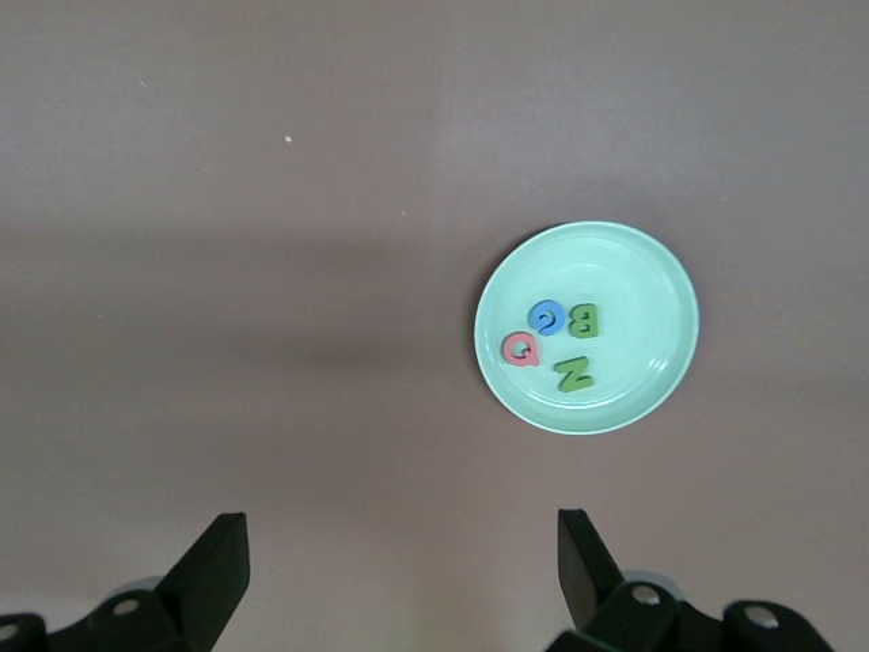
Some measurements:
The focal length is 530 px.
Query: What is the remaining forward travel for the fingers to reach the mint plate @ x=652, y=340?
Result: 0.324 m.
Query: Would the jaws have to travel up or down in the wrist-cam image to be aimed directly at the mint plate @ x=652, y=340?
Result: Up.
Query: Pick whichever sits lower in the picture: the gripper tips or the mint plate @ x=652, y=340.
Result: The gripper tips.
